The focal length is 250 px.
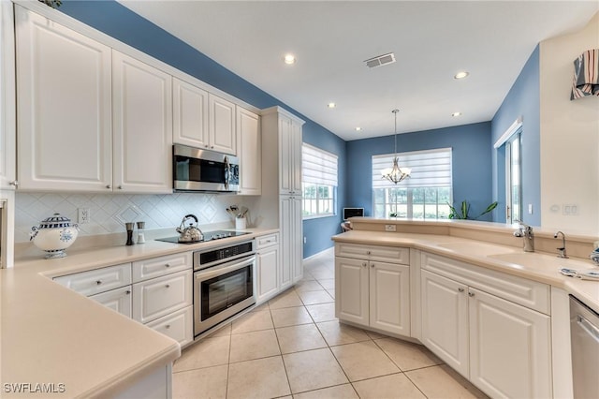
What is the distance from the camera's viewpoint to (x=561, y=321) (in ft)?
3.86

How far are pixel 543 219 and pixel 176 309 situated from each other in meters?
3.68

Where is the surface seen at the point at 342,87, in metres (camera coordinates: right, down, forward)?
(0.64, -1.68, 3.70)

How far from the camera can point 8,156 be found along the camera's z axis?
1400 millimetres

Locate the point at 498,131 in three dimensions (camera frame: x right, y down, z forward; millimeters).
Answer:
(3716, -1268, 4602)

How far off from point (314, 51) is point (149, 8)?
1.62m

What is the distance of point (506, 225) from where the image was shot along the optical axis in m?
2.17

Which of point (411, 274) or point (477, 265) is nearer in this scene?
point (477, 265)

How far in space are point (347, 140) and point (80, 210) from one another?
19.8 ft

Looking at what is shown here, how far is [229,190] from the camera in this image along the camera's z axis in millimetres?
2826

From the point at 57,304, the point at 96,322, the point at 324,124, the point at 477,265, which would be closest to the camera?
the point at 96,322

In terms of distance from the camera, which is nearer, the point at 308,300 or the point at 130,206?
the point at 130,206

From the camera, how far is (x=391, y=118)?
5.11 m

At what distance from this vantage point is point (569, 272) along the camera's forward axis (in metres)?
1.25

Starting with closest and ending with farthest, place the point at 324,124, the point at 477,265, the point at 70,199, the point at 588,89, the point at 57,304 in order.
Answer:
the point at 57,304, the point at 477,265, the point at 70,199, the point at 588,89, the point at 324,124

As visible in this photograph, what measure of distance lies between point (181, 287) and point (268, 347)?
0.92 m

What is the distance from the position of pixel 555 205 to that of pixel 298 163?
2972 millimetres

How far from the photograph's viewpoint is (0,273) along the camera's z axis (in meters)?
1.30

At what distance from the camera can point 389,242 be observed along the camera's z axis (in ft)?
7.15

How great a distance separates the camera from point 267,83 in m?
3.57

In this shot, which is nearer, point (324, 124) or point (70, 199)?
point (70, 199)

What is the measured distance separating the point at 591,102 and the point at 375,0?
2353 mm

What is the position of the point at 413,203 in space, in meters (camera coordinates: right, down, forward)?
(2.85, 0.11, 6.17)
